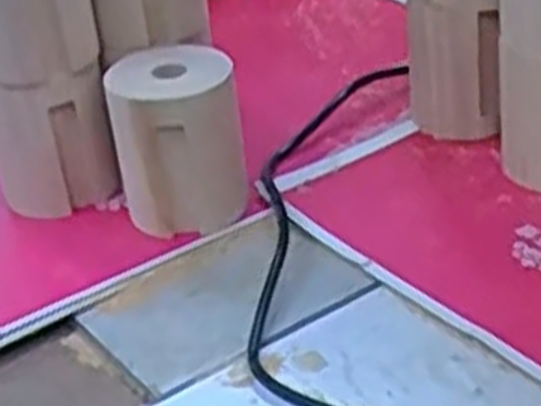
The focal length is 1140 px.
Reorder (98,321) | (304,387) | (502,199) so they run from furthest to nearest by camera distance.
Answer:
(502,199) > (98,321) > (304,387)

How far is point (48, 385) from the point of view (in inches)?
25.32

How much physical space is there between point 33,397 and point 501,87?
36.3 cm

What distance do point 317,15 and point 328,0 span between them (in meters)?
0.03

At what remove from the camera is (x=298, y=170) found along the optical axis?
80.0cm

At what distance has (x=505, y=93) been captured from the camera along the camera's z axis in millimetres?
760

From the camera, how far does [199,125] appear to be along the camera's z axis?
0.72 meters

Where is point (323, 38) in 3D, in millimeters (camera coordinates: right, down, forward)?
(47, -143, 993)

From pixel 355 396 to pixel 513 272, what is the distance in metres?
0.15

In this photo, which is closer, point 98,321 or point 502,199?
point 98,321

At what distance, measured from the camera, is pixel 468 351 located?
0.63 metres

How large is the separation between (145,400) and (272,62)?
0.45 metres

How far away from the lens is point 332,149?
2.694ft

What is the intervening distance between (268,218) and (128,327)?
12.5cm

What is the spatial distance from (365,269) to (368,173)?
0.12 m

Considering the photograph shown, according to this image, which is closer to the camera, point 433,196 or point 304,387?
point 304,387

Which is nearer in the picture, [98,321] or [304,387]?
[304,387]

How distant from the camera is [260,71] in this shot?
3.252 ft

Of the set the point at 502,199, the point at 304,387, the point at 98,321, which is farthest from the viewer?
the point at 502,199

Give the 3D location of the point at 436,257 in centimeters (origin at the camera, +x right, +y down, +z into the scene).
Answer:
(10.5, 3.5, 71.5)

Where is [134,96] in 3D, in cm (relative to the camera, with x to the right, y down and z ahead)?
(-8.1, -6.3, 69.1)

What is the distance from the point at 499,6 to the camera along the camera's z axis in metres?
0.74

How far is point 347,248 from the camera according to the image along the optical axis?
71.3cm
